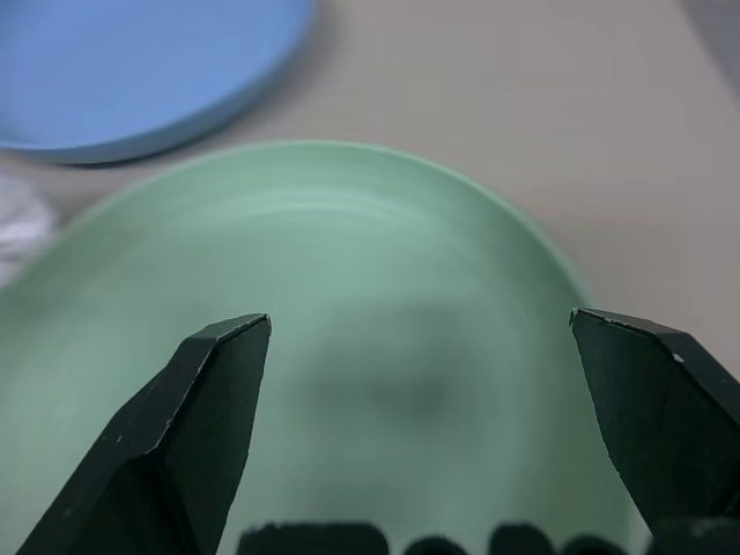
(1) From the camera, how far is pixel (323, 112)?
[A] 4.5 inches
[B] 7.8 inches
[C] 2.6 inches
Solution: B
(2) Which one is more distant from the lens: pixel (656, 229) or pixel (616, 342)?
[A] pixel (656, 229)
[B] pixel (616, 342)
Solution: A
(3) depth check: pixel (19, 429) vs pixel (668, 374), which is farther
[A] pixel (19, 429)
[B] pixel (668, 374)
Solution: A
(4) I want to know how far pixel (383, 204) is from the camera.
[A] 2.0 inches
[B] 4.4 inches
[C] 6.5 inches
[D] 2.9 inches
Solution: C
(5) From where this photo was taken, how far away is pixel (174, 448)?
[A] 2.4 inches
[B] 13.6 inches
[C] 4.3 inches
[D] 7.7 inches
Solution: A
